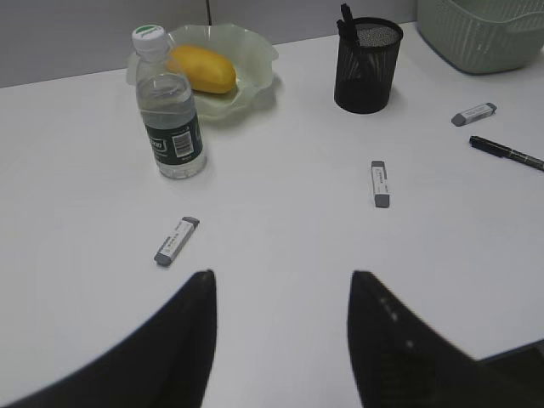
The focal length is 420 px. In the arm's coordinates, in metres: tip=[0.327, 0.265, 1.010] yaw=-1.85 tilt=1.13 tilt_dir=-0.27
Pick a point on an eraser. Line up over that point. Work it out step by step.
Eraser: at (378, 166)
Where the gripper would land: below the picture
Offset right in the picture ≈ 0.119 m
Offset up in the picture ≈ 0.308 m
Picture right, in the arm's axes = (cos(yaw), sin(yaw)) = (cos(-1.85), sin(-1.85)) = (-0.276, -0.961)
Picture up, in the arm's axes = (-sin(yaw), cos(yaw)) = (0.961, -0.276)
Move = offset right * picture right + offset up * picture up = 0.119 * (-0.276, -0.961) + 0.308 * (0.961, -0.276) = (0.263, -0.199) m
New position = tip + move = (0.327, 0.265) + (0.263, -0.199) = (0.590, 0.066) m
Length of the move = sqrt(0.263^2 + (-0.199)^2) = 0.330 m
Already lined up (within 0.02 m)? 0.330 >= 0.02, so no
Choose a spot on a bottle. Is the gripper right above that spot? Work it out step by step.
Bottle: at (163, 91)
Where the gripper would land: below the picture
Offset right in the picture ≈ -0.117 m
Offset up in the picture ≈ 0.304 m
Picture right, in the arm's axes = (cos(yaw), sin(yaw)) = (cos(-1.85), sin(-1.85)) = (-0.276, -0.961)
Picture up, in the arm's axes = (-sin(yaw), cos(yaw)) = (0.961, -0.276)
Move = offset right * picture right + offset up * picture up = -0.117 * (-0.276, -0.961) + 0.304 * (0.961, -0.276) = (0.324, 0.029) m
New position = tip + move = (0.327, 0.265) + (0.324, 0.029) = (0.651, 0.294) m
Length of the move = sqrt(0.324^2 + 0.029^2) = 0.325 m
Lined up (within 0.02 m)? 0.325 >= 0.02, so no
